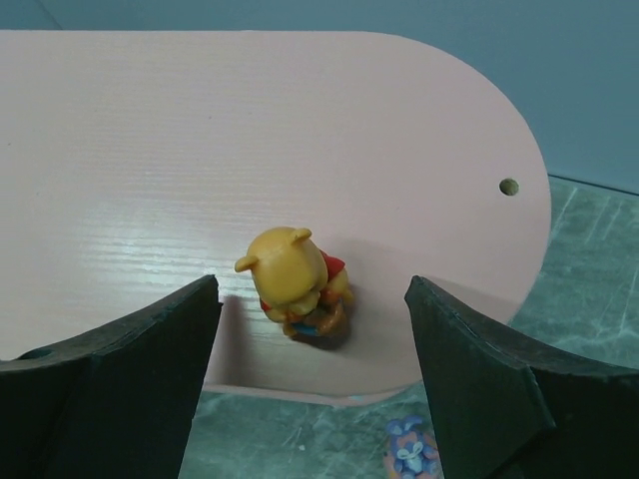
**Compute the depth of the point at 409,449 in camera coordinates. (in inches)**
That's 15.9 in.

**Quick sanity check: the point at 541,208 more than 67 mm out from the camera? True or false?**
True.

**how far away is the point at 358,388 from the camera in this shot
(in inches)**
Roughly 5.6 in from the viewpoint.

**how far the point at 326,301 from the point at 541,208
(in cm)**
About 10.2 cm apart.

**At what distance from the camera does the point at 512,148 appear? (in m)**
Looks like 0.176 m.

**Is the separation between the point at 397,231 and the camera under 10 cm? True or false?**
False.

